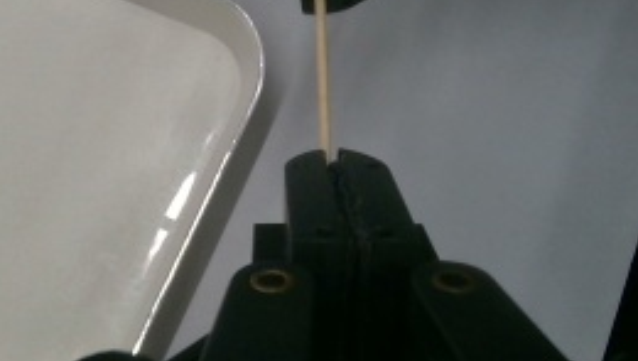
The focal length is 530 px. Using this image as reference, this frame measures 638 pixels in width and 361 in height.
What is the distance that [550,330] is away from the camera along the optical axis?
0.172m

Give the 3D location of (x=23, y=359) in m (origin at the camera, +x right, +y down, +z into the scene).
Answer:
(-0.093, 0.056, 0.161)

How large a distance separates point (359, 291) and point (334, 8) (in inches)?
3.46

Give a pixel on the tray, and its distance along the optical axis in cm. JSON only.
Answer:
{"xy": [249, 55], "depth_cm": 17.5}

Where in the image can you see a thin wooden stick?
(322, 55)

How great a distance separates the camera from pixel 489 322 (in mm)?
66

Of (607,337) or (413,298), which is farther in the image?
(607,337)

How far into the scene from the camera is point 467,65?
189mm

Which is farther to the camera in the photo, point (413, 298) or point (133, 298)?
point (133, 298)

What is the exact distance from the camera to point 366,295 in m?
0.081

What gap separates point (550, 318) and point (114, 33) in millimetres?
174

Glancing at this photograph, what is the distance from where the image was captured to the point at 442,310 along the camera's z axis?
0.068 metres

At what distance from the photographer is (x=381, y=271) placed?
0.262ft

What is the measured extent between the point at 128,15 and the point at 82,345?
113mm

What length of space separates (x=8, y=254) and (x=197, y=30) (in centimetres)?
9.8

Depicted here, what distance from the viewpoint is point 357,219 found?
3.42 inches

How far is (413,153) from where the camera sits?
0.182m

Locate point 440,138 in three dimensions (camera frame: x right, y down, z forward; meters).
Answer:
(0.041, -0.014, 0.183)
